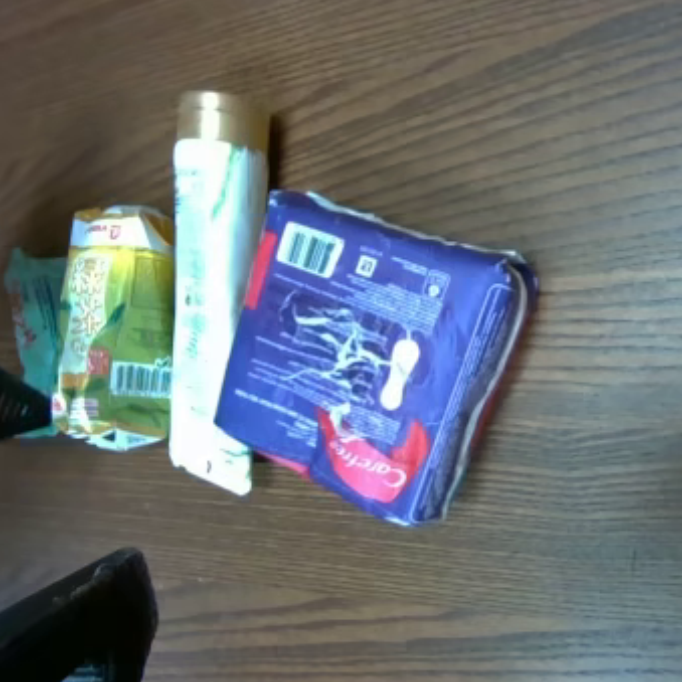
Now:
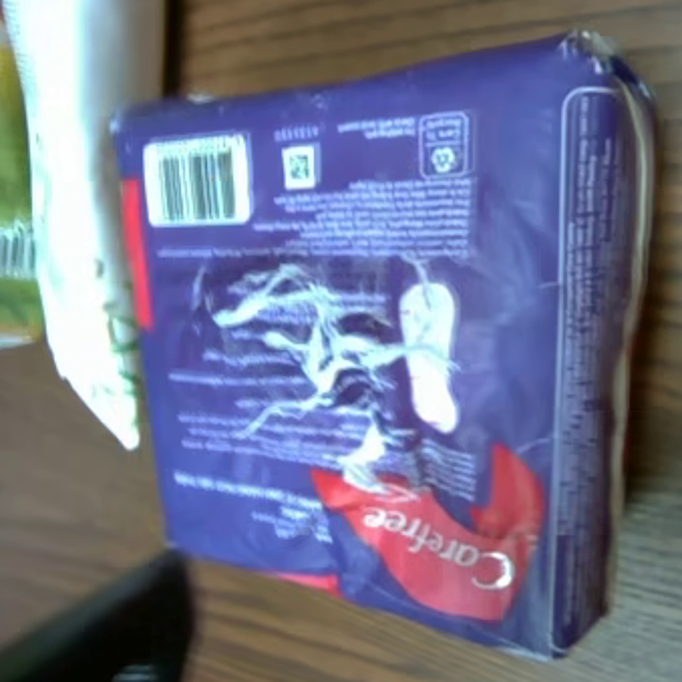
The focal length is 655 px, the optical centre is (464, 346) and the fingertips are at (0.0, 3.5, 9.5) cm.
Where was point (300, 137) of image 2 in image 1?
[372, 253]
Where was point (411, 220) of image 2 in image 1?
[411, 310]
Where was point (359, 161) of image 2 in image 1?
[396, 276]
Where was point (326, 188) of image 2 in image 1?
[375, 280]
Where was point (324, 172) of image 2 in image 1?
[377, 272]
